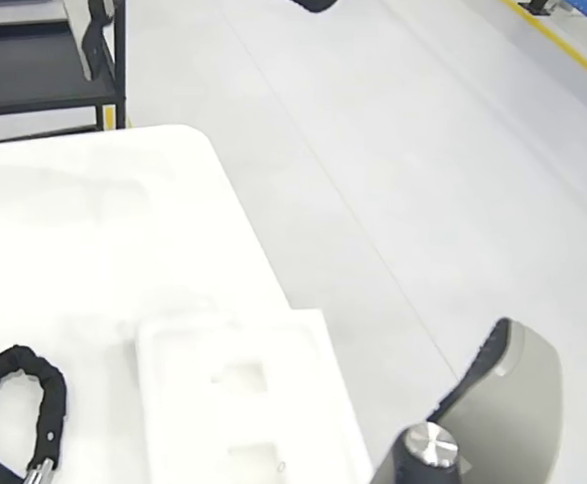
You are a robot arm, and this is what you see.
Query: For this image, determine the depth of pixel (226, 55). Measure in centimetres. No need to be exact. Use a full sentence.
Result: From where the picture was taken, pixel (226, 55) is about 214 centimetres away.
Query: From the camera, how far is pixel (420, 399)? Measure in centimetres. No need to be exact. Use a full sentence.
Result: The distance between the lens and pixel (420, 399) is 125 centimetres.
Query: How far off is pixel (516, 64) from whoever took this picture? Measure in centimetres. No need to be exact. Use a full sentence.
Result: From the lens, pixel (516, 64) is about 276 centimetres away.
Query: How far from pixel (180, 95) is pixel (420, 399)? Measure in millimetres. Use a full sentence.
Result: The actual distance between pixel (420, 399) and pixel (180, 95) is close to 1377 millimetres.
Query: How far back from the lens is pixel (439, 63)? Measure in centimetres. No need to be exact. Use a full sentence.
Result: Pixel (439, 63) is at a depth of 256 centimetres.
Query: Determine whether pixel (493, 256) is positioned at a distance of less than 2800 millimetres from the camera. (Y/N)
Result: Y
